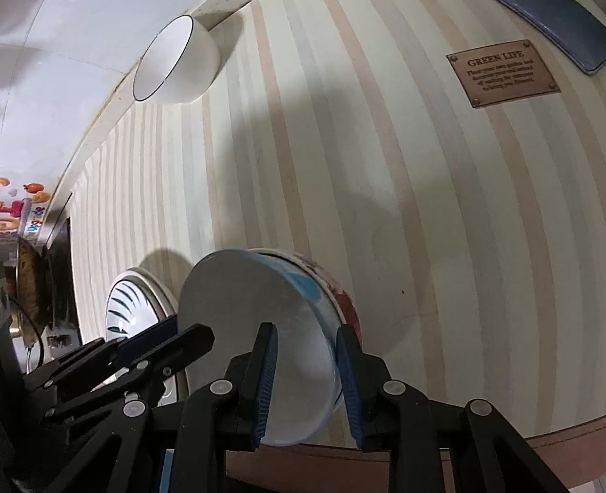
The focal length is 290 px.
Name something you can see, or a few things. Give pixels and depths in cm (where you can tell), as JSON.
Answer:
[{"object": "brown label", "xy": [504, 79], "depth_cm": 13.6}, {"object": "blue phone", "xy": [537, 4]}]

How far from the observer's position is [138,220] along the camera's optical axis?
339mm

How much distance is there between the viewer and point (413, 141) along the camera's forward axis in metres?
0.17

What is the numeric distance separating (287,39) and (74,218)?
24.44 inches

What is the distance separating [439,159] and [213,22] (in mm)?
323

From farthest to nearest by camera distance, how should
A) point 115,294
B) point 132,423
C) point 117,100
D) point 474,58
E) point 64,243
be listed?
point 64,243
point 117,100
point 115,294
point 474,58
point 132,423

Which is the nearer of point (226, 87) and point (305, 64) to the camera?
point (305, 64)

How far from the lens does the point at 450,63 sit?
154mm

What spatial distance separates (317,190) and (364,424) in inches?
6.55

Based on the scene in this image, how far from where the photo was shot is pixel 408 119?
173 millimetres

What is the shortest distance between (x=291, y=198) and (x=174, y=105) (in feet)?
0.74

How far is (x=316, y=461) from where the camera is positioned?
205 millimetres

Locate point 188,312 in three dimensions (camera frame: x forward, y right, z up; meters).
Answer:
(0.160, -0.068, -0.039)

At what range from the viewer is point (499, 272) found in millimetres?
145

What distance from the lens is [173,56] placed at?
0.28 meters

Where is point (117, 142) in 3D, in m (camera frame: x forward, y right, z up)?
(0.396, -0.312, 0.179)

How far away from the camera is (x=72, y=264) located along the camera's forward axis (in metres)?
0.54

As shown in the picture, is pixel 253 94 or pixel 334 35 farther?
pixel 253 94
